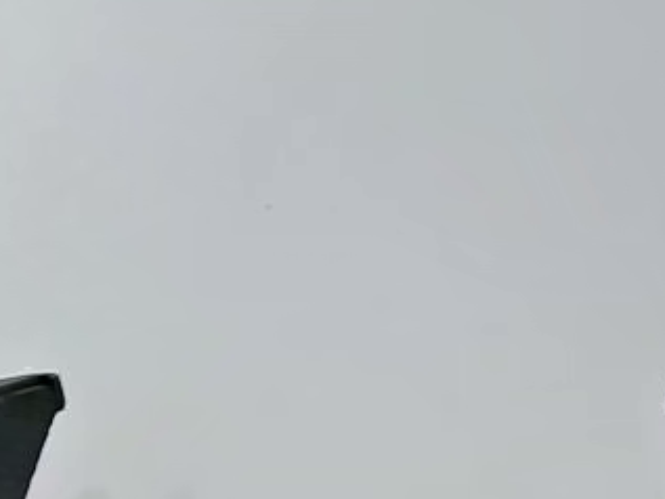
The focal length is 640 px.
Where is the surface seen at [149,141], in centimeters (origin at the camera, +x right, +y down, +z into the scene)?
(-4.6, -2.7, 17.2)

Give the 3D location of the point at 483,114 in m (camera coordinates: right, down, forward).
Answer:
(0.054, -0.047, 0.233)

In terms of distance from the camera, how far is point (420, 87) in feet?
0.731

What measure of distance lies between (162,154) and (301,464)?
87 millimetres

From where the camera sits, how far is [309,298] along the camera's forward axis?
0.177m

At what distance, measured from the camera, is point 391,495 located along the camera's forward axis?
0.166m

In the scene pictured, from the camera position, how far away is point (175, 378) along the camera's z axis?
15.3 cm

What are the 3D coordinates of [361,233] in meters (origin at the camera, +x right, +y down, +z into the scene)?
(0.009, -0.004, 0.193)

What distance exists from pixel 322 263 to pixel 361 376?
3.4 cm

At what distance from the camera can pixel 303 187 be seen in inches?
7.45

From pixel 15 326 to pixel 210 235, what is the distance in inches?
2.01

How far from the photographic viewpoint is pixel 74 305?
0.489 ft

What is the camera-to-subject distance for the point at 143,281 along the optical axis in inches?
6.24

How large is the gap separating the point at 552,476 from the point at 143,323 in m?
0.132

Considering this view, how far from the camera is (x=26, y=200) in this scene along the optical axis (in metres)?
0.153

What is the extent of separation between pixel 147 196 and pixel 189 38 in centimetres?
4.9

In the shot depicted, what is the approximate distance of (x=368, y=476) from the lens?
16.5cm
